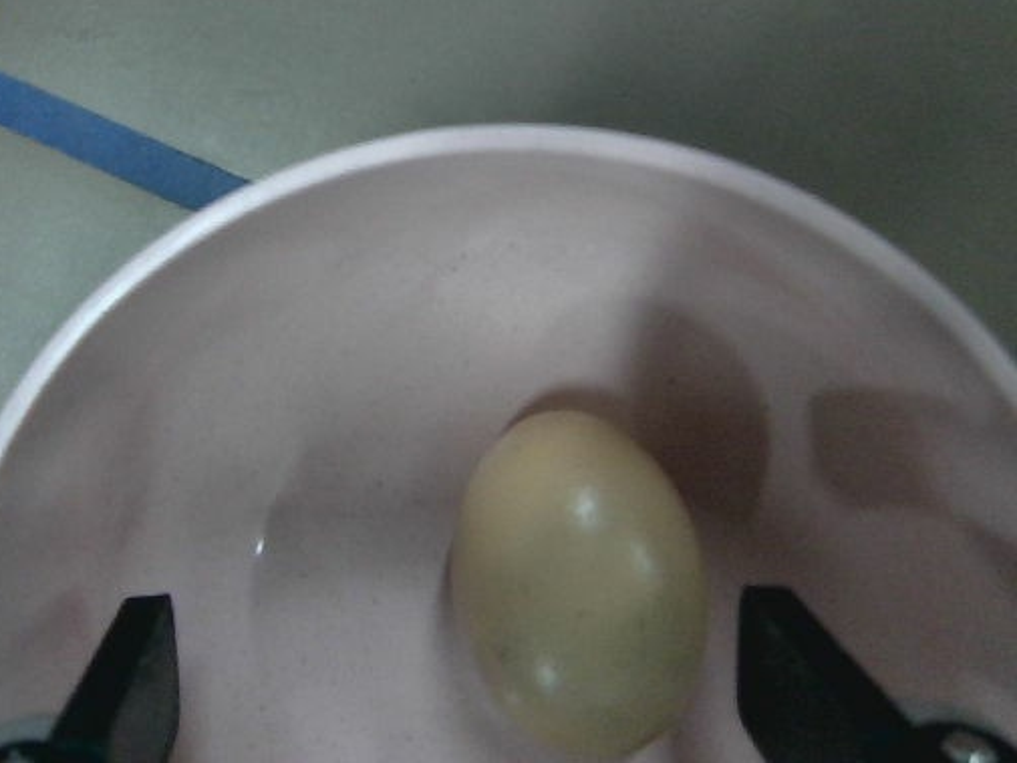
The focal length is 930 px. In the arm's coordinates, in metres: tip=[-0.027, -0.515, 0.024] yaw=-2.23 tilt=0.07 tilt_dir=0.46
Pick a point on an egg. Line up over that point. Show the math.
Egg: at (576, 566)
Where the gripper would land: (450, 617)
Offset right in the picture ≈ 0.019 m
Offset up in the picture ≈ 0.015 m
Picture right, in the arm's axes = (cos(yaw), sin(yaw)) = (cos(-2.23), sin(-2.23)) = (-0.612, -0.790)
Picture up, in the arm's axes = (-sin(yaw), cos(yaw)) = (0.790, -0.612)
Move = offset right × picture right + offset up × picture up = 0.019 × (-0.612, -0.790) + 0.015 × (0.790, -0.612) = (0.000, -0.024) m
New position = tip + move = (-0.027, -0.515) + (0.000, -0.024) = (-0.027, -0.539) m
Distance to move = √(0.000² + (-0.024)²) = 0.024 m
Lined up to begin with (within 0.02 m)? 0.024 ≥ 0.02, so no
